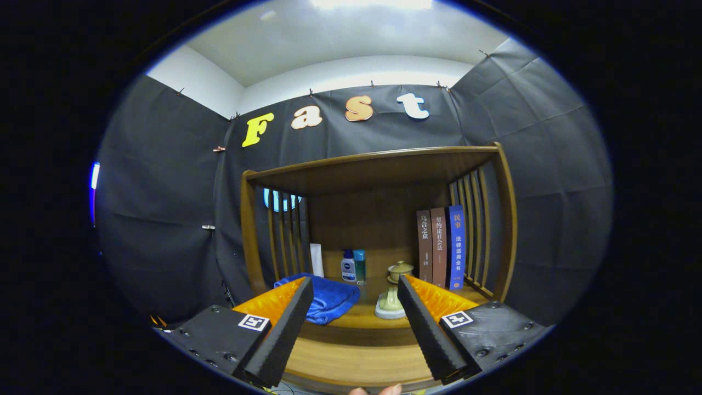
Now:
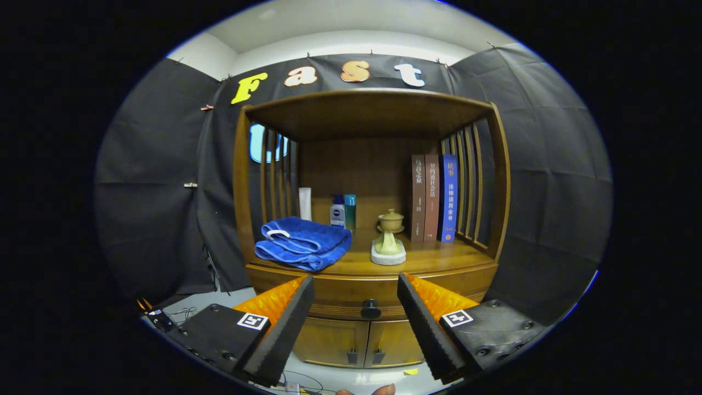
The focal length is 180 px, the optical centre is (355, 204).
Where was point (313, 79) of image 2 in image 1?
[319, 120]
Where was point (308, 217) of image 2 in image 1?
[319, 271]
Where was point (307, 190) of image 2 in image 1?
[317, 245]
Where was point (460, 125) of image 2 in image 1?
[466, 169]
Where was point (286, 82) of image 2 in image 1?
[293, 124]
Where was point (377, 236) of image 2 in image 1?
[385, 288]
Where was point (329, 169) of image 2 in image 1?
[339, 222]
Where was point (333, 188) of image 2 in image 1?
[344, 241]
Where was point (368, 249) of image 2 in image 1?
[373, 304]
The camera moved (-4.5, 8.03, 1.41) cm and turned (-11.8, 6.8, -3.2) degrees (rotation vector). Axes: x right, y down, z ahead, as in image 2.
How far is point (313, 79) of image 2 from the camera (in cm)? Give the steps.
In image 1: (319, 120)
Lens distortion: too large to triangulate
Estimated depth ≈ 89.8 cm
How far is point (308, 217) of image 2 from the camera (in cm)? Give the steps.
In image 1: (319, 271)
Lens distortion: too large to triangulate
Estimated depth ≈ 57.9 cm
